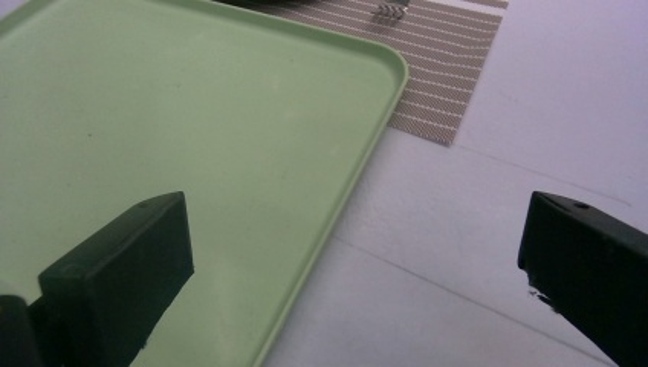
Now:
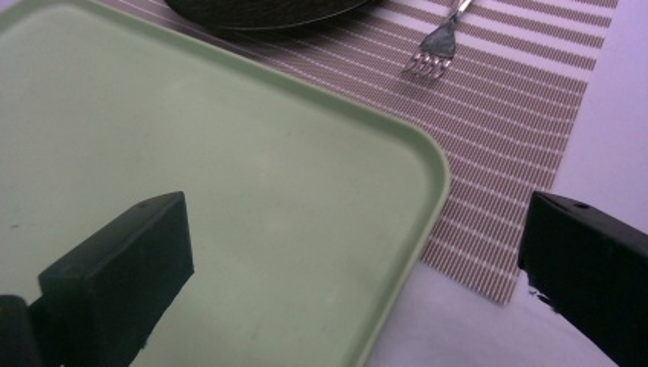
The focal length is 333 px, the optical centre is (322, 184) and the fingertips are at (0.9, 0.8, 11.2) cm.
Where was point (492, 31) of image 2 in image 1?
out of view
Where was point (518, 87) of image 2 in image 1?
[455, 22]
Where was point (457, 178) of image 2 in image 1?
[414, 78]
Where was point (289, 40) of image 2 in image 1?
[283, 2]
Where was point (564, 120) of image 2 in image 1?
[487, 39]
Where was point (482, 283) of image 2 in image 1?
[434, 134]
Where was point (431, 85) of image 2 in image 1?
[393, 24]
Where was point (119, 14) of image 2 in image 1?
out of view
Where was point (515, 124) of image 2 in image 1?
[453, 44]
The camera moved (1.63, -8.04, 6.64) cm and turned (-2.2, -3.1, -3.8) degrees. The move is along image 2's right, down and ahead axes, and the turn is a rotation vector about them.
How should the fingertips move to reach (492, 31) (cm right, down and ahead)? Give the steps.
Match in image 1: out of view, so can't triangulate
Depth ~ 22.8 cm
Right of the camera ~ 11.8 cm
Down from the camera ~ -10.6 cm
Offset = (right, down, depth) - fingertips = (11.8, -10.6, 22.8) - (0.9, 0.8, 11.2) = (10.9, -11.4, 11.6) cm
Would closing now pinch that exact spot? no
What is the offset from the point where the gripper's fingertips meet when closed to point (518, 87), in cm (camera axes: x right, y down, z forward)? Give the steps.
Match in image 1: (455, 22)
Lens distortion: small
Without the rotation = (455, 22) rotated by (2.2, 3.1, 3.8) degrees = (491, 12)
Disparity in y = 12 - 87 = -75 px
Pixels from centre = 12 - 184 = -172 px
Depth = (focal length * move down - pixels from centre * move ahead) / disparity = (333 * (-8.04) - (-172) * 6.64) / (-75) = (-2677.32 - (-1142.08)) / (-75) = -1535.24 / (-75) = 20.5 cm
Right of the camera = (x - centre x) * depth / focal length = (518 - 322) * 20.5 / 333 = 12.1 cm
Down from the camera = (y - centre y) * depth / focal length = (87 - 184) * 20.5 / 333 = -6.0 cm
Offset = (right, down, depth) - fingertips = (12.1, -6.0, 20.5) - (0.9, 0.8, 11.2) = (11.2, -6.8, 9.3) cm
Would closing now pinch that exact spot? no
